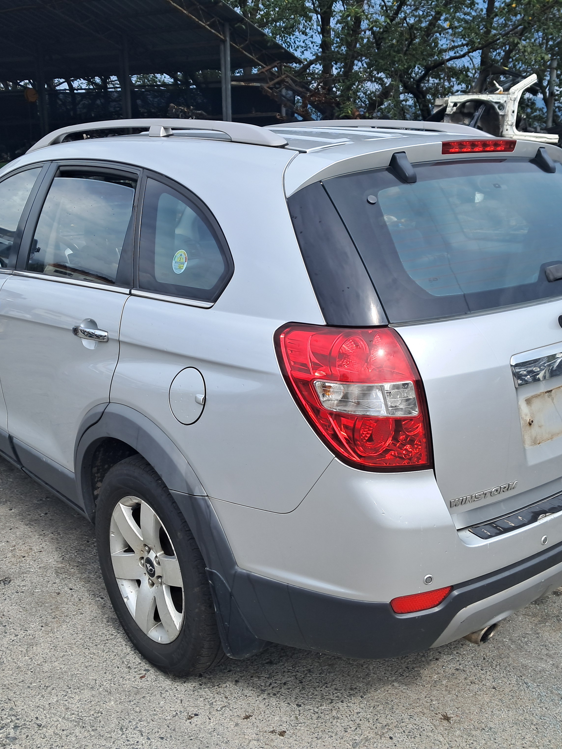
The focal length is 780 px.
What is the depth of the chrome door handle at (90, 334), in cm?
230.5
